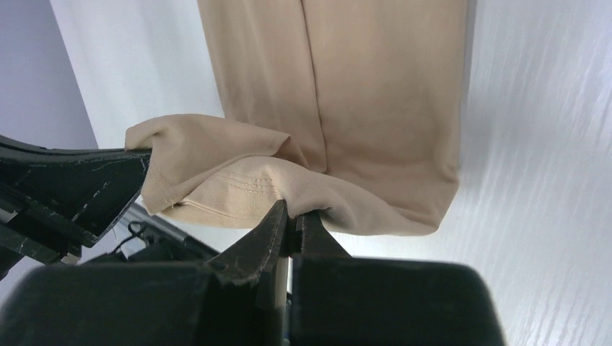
Q1. What distance is point (465, 28) from the camera at (cm)? Round it.
A1. 17 cm

Q2. What distance is point (370, 263) from the camera at (cm)? Round it.
A2. 3 cm

Q3. What distance is point (132, 150) from the camera at (cm)? Round it.
A3. 24 cm

Q4. What distance is point (583, 148) from the camera at (cm)? Round it.
A4. 15 cm

Q5. What distance is point (221, 206) from the camera at (cm)? Round it.
A5. 17 cm

